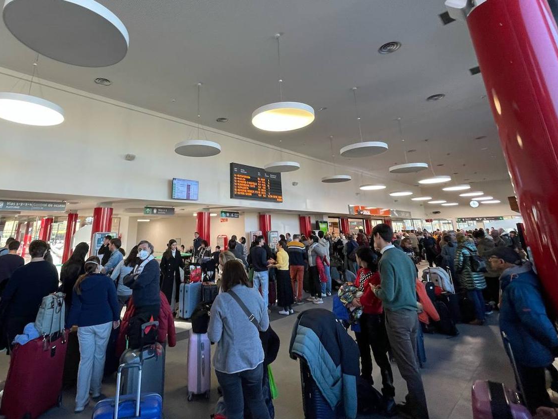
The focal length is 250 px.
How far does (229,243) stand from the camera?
6.27 meters

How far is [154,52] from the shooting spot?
4659 mm

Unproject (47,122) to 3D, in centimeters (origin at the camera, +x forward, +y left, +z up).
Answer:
(351, 330, 124)

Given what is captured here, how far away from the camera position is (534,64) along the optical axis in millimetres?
1112

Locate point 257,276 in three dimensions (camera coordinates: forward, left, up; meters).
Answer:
(5.57, 0.48, -1.50)

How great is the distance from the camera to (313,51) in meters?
4.87

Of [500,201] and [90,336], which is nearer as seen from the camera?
[90,336]

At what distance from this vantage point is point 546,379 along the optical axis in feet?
6.65

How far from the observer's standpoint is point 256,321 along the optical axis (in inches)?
74.4

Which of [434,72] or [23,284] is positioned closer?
[23,284]

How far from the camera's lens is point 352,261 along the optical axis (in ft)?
24.6

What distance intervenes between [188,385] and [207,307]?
32.9 inches

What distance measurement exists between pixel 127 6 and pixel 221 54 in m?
1.61

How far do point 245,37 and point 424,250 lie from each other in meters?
11.1

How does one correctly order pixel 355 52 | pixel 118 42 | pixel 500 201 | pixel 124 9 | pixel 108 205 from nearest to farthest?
pixel 118 42 → pixel 124 9 → pixel 355 52 → pixel 108 205 → pixel 500 201

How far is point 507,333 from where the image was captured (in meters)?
1.80

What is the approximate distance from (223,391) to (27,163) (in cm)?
607

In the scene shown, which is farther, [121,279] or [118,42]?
[121,279]

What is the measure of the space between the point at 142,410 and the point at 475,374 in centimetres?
340

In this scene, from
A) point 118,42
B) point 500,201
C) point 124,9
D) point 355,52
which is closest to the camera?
point 118,42

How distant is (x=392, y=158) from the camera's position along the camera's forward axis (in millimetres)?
12230

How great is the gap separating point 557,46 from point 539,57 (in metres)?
0.13

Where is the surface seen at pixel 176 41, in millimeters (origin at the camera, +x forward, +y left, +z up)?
(4428, 1843, 3010)
